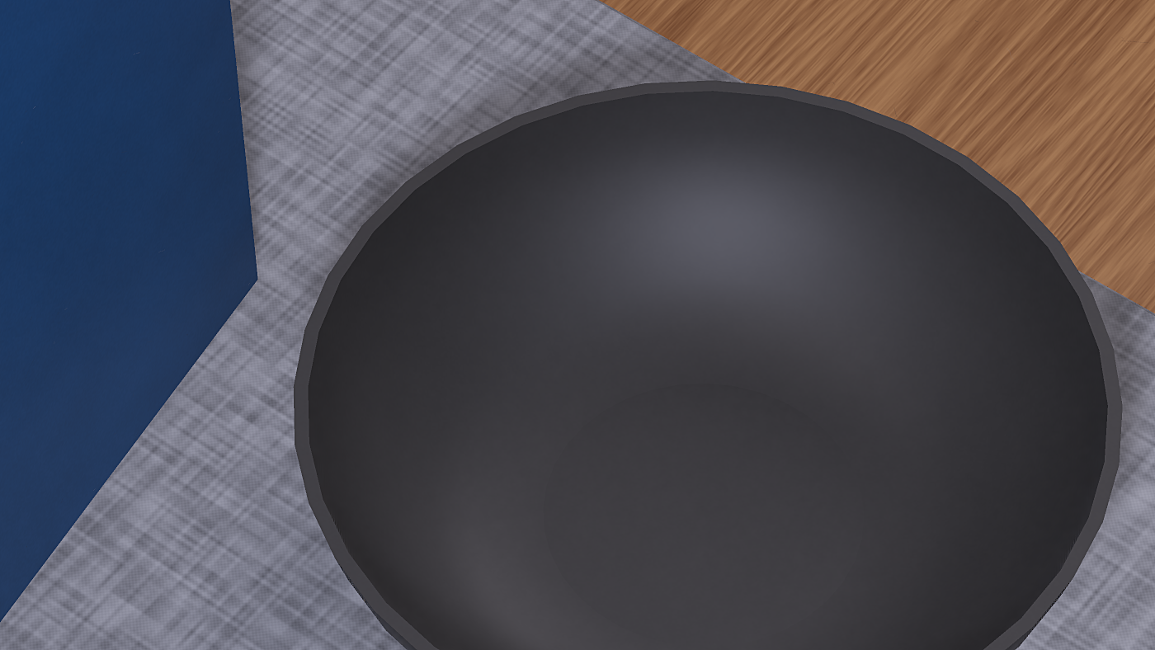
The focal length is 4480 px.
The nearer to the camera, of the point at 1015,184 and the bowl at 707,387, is the bowl at 707,387.
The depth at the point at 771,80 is 86.7 in.
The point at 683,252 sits 38.6 in from the camera.
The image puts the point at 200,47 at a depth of 36.1 in.
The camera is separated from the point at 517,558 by 37.2 in.
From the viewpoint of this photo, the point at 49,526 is 37.2 in away.
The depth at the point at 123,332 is 37.0 in.
